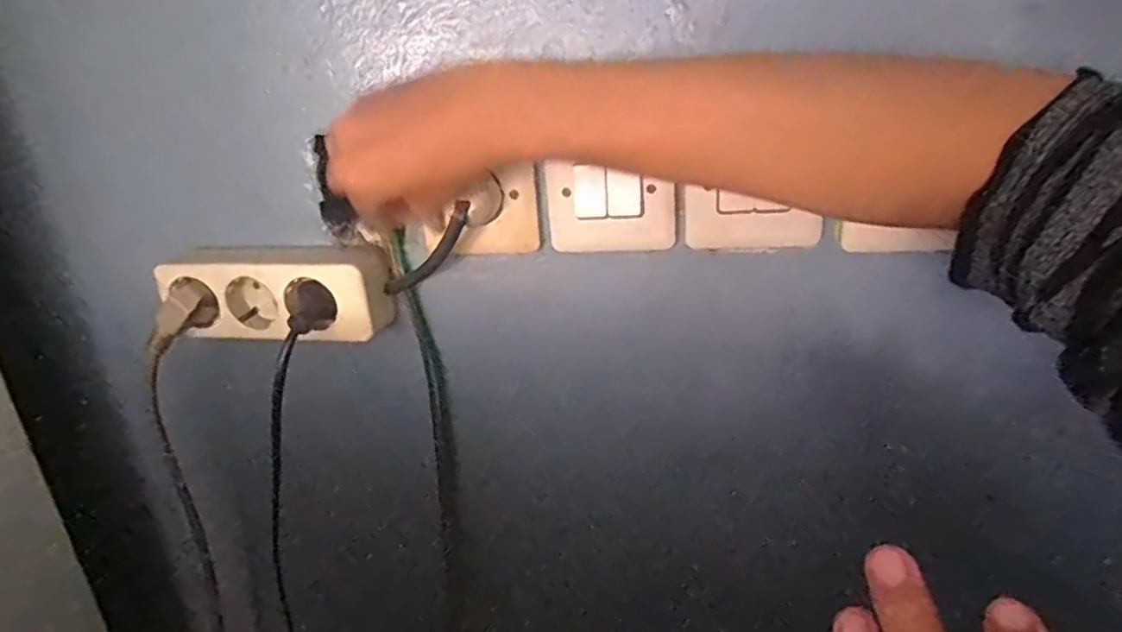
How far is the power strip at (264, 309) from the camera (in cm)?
44.0
